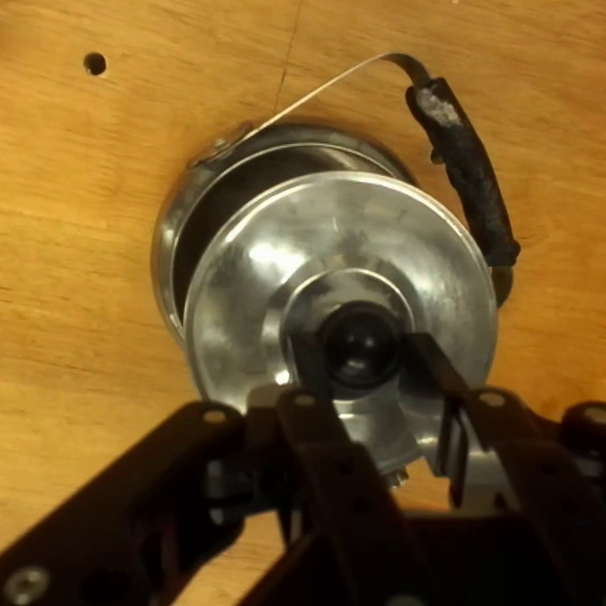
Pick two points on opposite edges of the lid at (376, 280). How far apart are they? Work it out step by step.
Physical span: about 8.9 cm
Edge pixels: (186, 301), (487, 269)
Apparent span = sqrt((487 - 186)^2 + (301 - 269)^2) = 303 px
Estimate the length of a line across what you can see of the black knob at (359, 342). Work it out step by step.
Physical span: about 2.3 cm
Edge pixels: (359, 302), (359, 389)
Apparent span = 389 - 302 = 87 px
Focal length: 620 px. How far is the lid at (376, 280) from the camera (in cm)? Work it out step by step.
Distance = focal length * physical span / apparent span = 620 * 8.9 / 303 = 18.2 cm
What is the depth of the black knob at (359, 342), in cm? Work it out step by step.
Distance = focal length * physical span / apparent span = 620 * 2.3 / 87 = 16.4 cm
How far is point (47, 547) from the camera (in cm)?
8.6
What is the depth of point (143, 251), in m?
0.286
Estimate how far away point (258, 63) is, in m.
0.263
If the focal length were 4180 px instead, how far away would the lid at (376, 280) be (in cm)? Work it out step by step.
Distance = focal length * physical span / apparent span = 4180 * 8.9 / 303 = 122.8 cm
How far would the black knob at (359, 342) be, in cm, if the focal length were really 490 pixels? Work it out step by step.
Distance = focal length * physical span / apparent span = 490 * 2.3 / 87 = 13.0 cm
